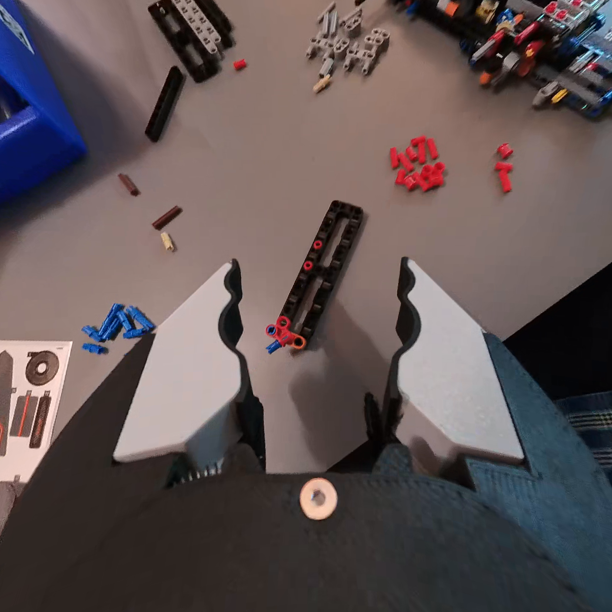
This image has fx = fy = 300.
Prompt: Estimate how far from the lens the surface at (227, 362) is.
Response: 81 mm

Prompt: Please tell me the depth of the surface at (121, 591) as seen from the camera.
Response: 43 mm

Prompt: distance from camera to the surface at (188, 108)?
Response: 250 mm

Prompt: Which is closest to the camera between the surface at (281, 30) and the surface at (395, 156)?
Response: The surface at (395, 156)

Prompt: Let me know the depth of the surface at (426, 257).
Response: 193 mm

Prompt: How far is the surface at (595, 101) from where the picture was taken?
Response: 182 mm

